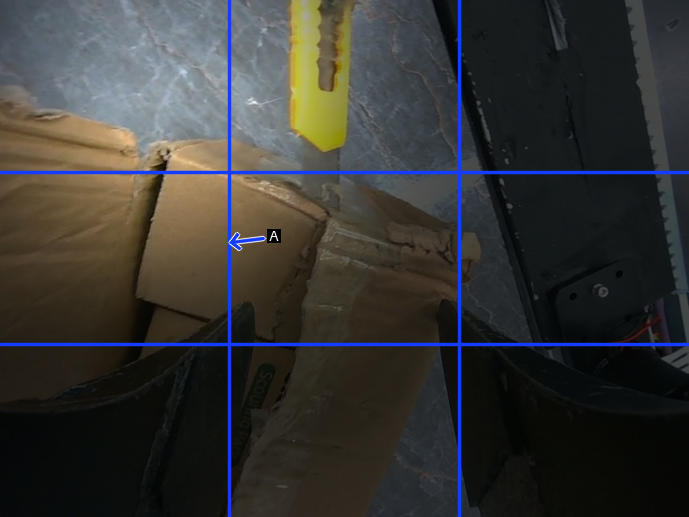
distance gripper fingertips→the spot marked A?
4.6 cm
